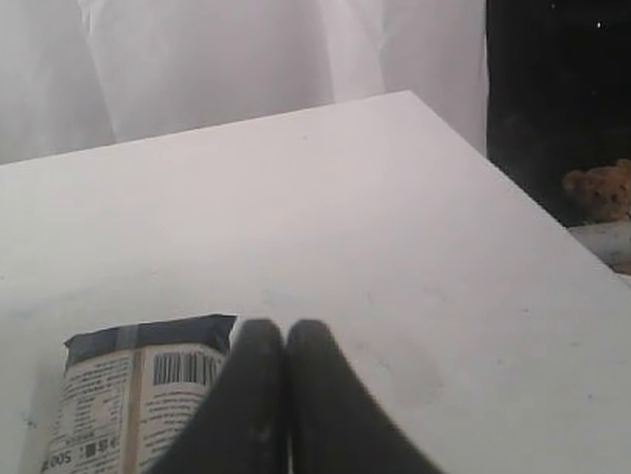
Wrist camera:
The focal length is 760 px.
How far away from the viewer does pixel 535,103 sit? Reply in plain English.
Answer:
Relative to the camera, pixel 535,103 sits at a depth of 6.6 ft.
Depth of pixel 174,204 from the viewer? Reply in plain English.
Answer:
Relative to the camera, pixel 174,204 sits at a depth of 2.0 ft.
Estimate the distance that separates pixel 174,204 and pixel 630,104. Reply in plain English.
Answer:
A string stretched from pixel 174,204 to pixel 630,104 would measure 5.9 ft.
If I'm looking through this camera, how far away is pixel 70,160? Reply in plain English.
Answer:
The picture puts pixel 70,160 at a depth of 2.4 ft.
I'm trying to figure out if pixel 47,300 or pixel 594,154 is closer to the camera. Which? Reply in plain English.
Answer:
Of pixel 47,300 and pixel 594,154, the lower depth value goes to pixel 47,300.
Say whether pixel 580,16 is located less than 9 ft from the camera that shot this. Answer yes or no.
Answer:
yes
